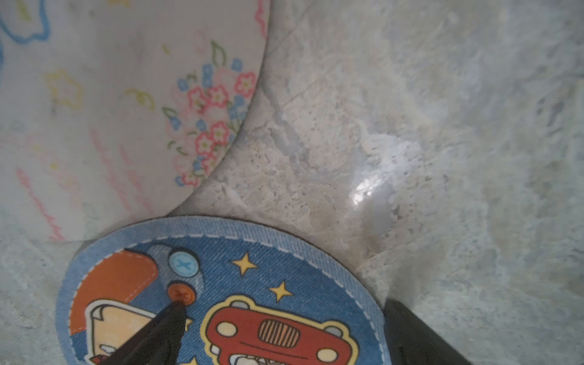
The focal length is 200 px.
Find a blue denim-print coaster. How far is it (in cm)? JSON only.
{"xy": [253, 284], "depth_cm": 8.3}
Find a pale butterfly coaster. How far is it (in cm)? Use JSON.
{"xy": [110, 110], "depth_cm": 6.9}
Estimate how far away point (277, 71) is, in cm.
6.3
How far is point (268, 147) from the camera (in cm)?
7.1
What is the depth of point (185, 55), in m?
0.063
